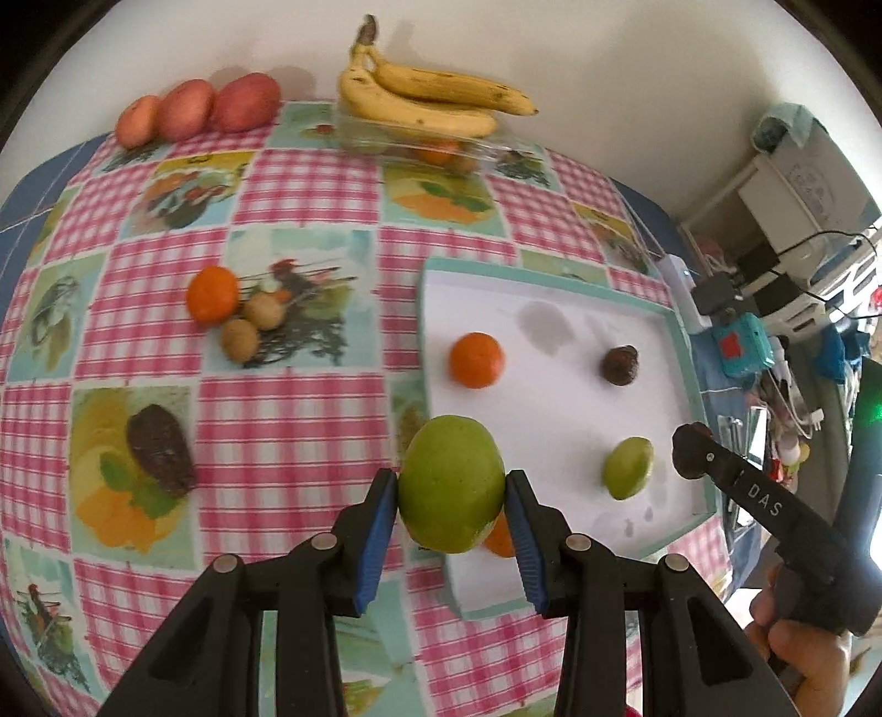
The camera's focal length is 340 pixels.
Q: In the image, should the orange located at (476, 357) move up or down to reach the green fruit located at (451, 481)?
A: down
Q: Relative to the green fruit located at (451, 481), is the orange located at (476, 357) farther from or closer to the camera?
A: farther
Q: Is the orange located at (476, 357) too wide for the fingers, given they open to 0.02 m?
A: yes
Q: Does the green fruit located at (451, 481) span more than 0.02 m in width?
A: yes
